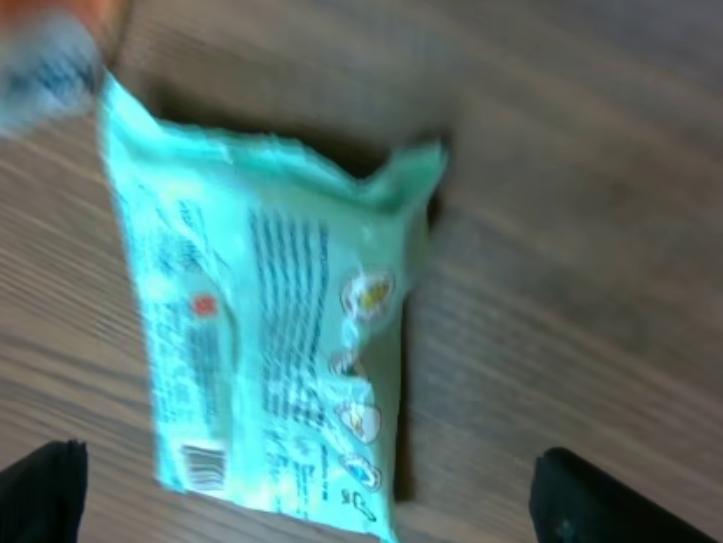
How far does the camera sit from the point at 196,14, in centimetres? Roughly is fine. 13cm or so.
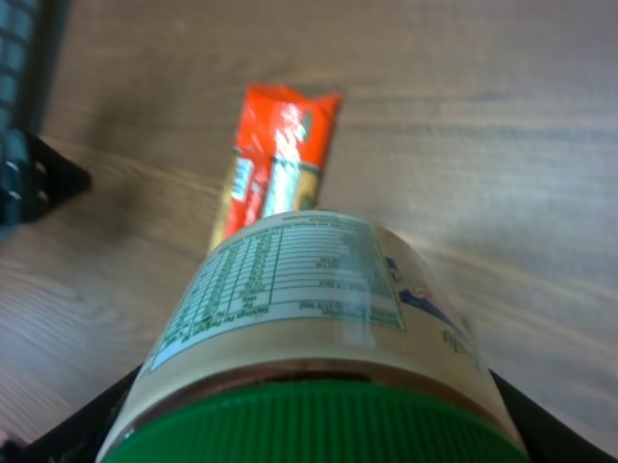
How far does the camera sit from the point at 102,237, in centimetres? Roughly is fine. 47cm or so.
